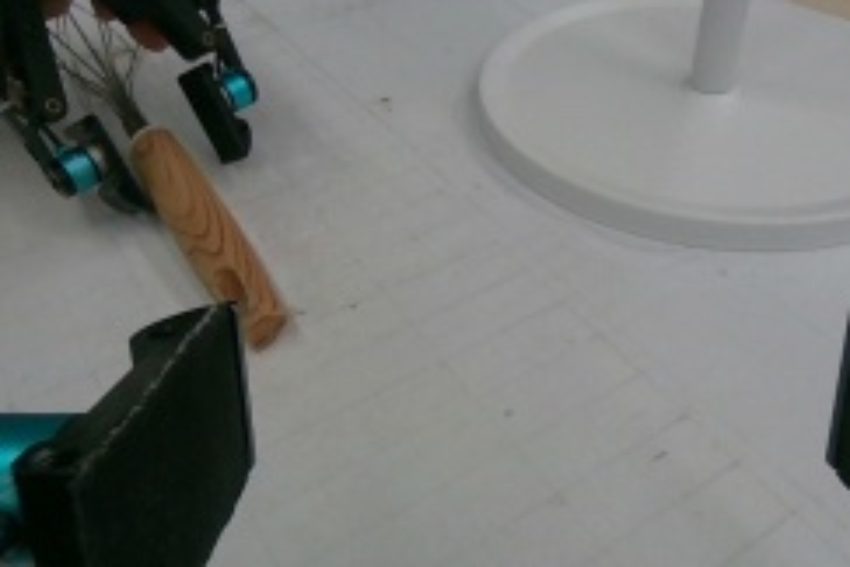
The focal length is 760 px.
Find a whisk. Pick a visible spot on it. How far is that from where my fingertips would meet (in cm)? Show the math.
Where the fingertips would meet: pixel (520, 358), depth ≈ 11.2 cm
Whisk: pixel (99, 57), depth ≈ 39.9 cm
Forward = object depth - fingertip depth = 39.9 - 11.2 = 28.7 cm
Right of the fingertips ≈ -19.9 cm
Down from the fingertips ≈ -14.2 cm
Straight-line distance = √(forward² + right² + down²) = √(28.7² + (-19.9)² + (-14.2)²) = 37.7 cm
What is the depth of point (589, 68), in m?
0.35
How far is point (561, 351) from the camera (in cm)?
23.9
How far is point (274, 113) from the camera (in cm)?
35.4
